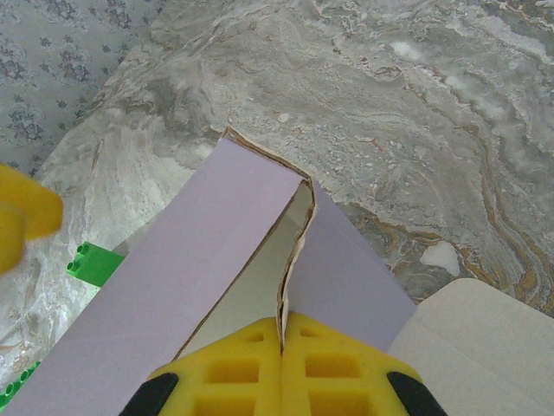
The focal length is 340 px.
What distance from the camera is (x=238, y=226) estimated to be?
84 millimetres

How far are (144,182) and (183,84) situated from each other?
0.14 metres

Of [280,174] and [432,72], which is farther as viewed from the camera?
[432,72]

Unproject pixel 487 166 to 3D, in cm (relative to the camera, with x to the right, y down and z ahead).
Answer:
(12.9, -2.6, 20.6)

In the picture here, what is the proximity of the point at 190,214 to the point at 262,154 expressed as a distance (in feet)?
0.09

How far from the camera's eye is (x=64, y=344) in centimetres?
9.5

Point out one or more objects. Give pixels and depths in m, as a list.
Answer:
- lavender box wall [216,224]: 0.088 m

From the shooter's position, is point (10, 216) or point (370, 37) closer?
point (10, 216)

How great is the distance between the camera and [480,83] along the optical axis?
23.3 centimetres

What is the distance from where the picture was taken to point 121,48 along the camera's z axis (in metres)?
0.57

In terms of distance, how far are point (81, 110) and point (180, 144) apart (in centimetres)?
30.7

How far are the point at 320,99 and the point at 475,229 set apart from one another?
16.6 cm

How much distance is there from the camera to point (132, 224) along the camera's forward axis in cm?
33.2

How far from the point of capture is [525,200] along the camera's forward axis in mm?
188

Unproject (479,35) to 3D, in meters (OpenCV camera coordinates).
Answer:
(0.151, -0.131, 0.252)

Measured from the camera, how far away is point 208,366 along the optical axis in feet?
0.22

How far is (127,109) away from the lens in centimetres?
44.4

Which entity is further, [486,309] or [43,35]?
[43,35]
